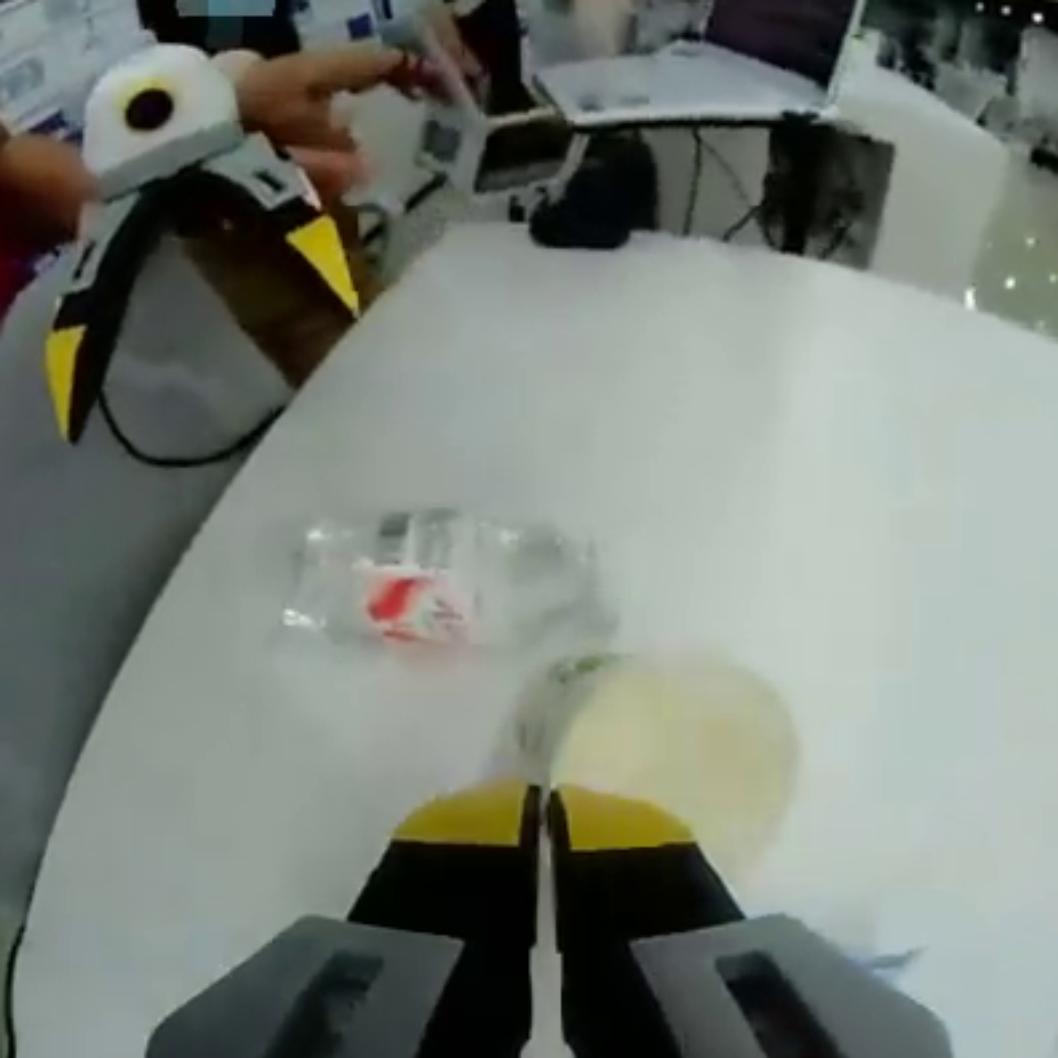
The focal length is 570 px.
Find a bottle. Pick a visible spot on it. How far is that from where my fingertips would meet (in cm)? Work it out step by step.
Where the fingertips would meet: pixel (588, 767), depth ~ 12.8 cm
Bottle: pixel (436, 575), depth ~ 22.5 cm
Forward = object depth - fingertip depth = 22.5 - 12.8 = 9.7 cm
Right of the fingertips ~ -5.3 cm
Down from the fingertips ~ -3.9 cm
Distance = sqrt(forward**2 + right**2 + down**2) = sqrt(9.7**2 + (-5.3)**2 + (-3.9)**2) = 11.7 cm
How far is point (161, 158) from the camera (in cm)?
17.1
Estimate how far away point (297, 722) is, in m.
0.246
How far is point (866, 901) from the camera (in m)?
0.175
